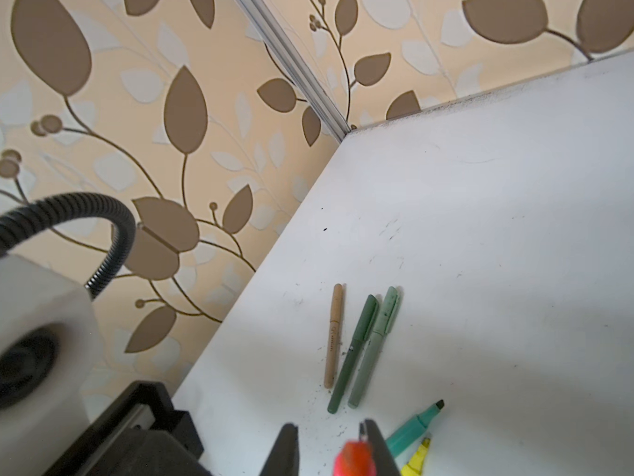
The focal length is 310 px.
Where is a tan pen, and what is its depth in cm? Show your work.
Location: (334, 335)
Edges: (328, 388), (339, 283)
Apparent size = √((339 − 328)² + (388 − 283)²) = 106 px
Actual size ≈ 13.7 cm
Distance = focal length × actual size ÷ apparent size = 310 × 13.7 ÷ 106 = 40.1 cm
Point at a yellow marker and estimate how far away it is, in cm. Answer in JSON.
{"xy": [415, 466], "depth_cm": 26.0}
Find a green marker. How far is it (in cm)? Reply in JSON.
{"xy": [411, 428], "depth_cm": 27.6}
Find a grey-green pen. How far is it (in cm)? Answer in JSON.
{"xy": [374, 347], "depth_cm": 35.6}
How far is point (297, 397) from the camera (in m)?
0.397
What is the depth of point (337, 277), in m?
0.481
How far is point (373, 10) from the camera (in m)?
0.534
